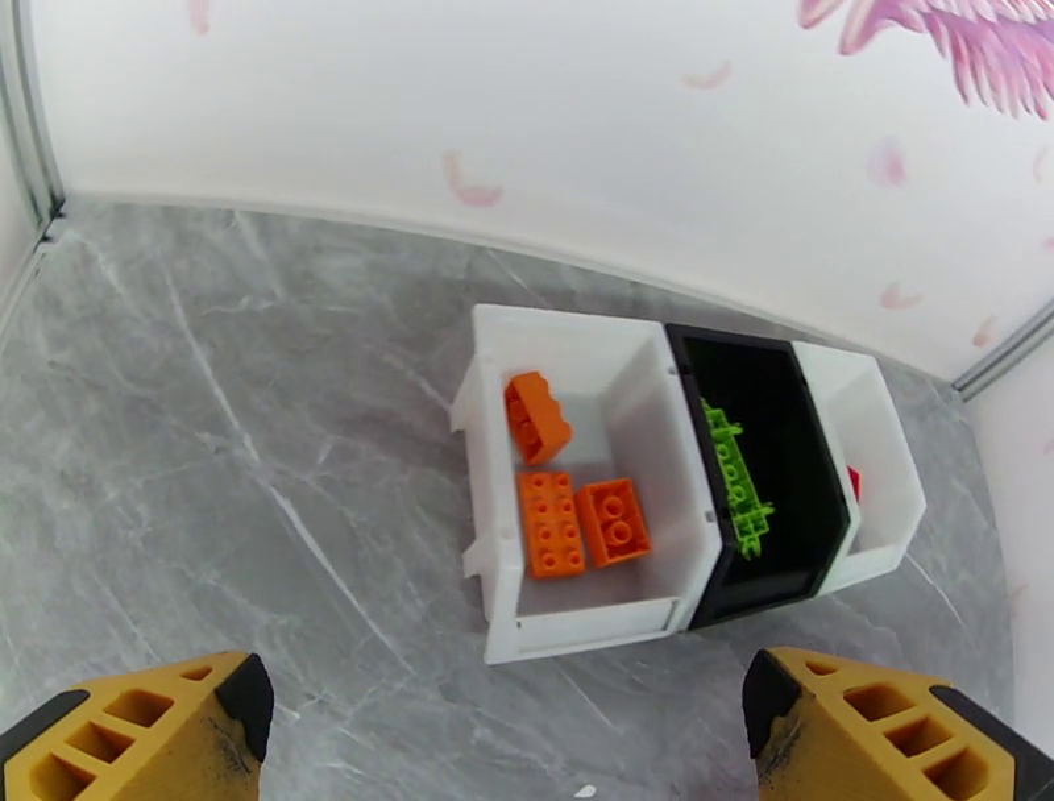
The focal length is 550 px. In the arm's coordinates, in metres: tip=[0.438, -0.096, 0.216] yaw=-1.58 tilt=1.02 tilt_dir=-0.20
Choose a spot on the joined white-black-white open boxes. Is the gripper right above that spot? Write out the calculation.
Joined white-black-white open boxes: at (580, 630)
Where the gripper would land: (399, 693)
Gap right in the picture ≈ 0.088 m
Gap up in the picture ≈ 0.035 m
Picture right, in the arm's axes = (cos(yaw), sin(yaw)) = (cos(-1.58), sin(-1.58)) = (-0.009, -1.000)
Picture up, in the arm's axes = (-sin(yaw), cos(yaw)) = (1.000, -0.009)
Move = gap right × picture right + gap up × picture up = 0.088 × (-0.009, -1.000) + 0.035 × (1.000, -0.009) = (0.034, -0.088) m
New position = tip + move = (0.438, -0.096) + (0.034, -0.088) = (0.472, -0.184) m
Length of the move = √(0.034² + (-0.088)²) = 0.094 m
Lined up (within 0.02 m)? 0.094 ≥ 0.02, so no
